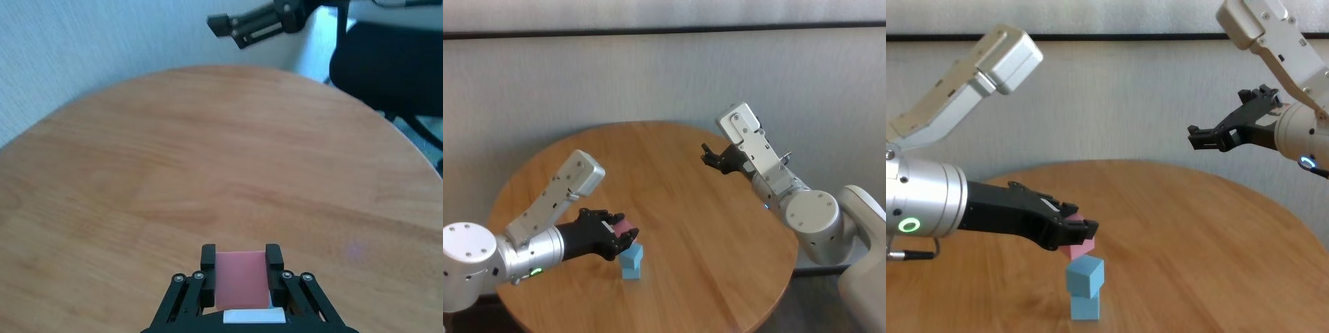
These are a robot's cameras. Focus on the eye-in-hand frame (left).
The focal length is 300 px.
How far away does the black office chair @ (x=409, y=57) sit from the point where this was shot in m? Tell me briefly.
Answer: Close to 0.978 m.
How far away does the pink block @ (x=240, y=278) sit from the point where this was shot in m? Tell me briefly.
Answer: Close to 0.160 m.
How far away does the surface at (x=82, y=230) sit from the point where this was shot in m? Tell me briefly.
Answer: Close to 0.331 m.
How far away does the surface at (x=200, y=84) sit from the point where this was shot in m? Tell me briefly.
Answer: Close to 0.480 m.
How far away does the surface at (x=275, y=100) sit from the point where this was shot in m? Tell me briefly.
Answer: Close to 0.432 m.
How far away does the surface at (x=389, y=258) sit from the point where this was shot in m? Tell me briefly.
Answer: Close to 0.267 m.
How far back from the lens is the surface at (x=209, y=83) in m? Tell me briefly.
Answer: About 0.479 m.
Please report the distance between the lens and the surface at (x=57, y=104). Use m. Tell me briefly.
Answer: It's 0.491 m away.
